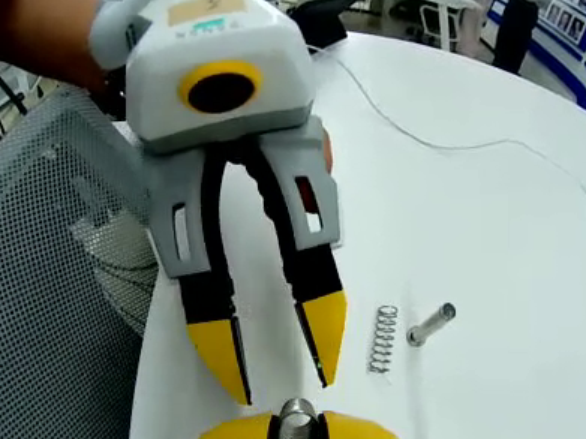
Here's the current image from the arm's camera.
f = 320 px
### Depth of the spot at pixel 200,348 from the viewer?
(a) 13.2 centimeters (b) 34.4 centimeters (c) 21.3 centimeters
(a)

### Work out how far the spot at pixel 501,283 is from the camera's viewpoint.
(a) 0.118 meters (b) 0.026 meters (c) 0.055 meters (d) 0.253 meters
(d)

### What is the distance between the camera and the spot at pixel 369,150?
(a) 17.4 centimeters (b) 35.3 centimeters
(b)

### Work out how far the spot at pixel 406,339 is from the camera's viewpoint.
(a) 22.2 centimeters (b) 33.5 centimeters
(a)

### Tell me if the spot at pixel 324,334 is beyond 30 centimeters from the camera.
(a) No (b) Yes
(a)

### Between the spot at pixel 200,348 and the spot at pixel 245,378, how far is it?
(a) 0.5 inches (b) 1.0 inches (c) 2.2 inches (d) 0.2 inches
(b)

